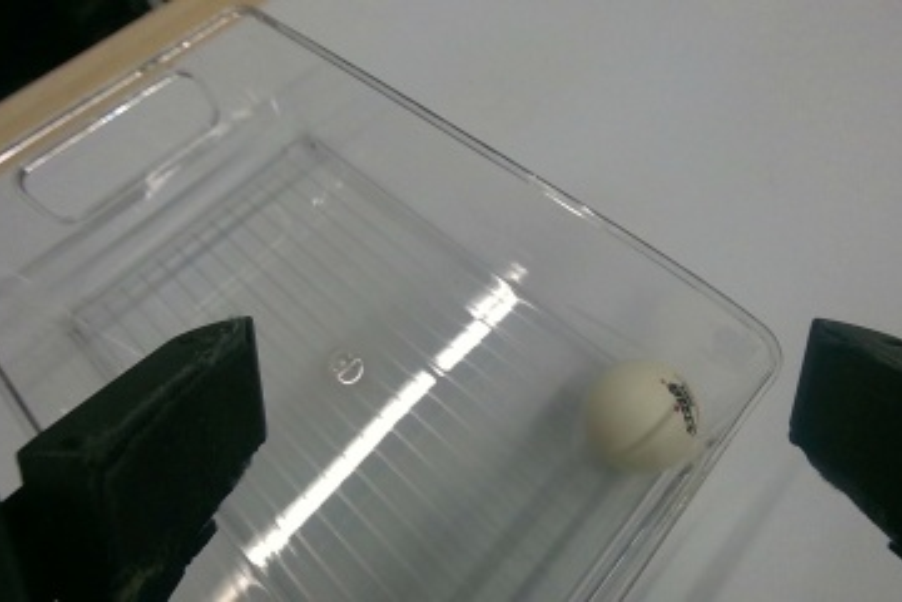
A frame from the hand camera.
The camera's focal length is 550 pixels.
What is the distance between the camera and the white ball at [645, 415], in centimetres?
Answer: Approx. 17.7 cm
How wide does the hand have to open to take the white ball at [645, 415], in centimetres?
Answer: Approx. 3.6 cm
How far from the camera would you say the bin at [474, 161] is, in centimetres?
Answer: Approx. 29.2 cm
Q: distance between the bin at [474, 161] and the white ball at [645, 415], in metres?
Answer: Approx. 0.170 m
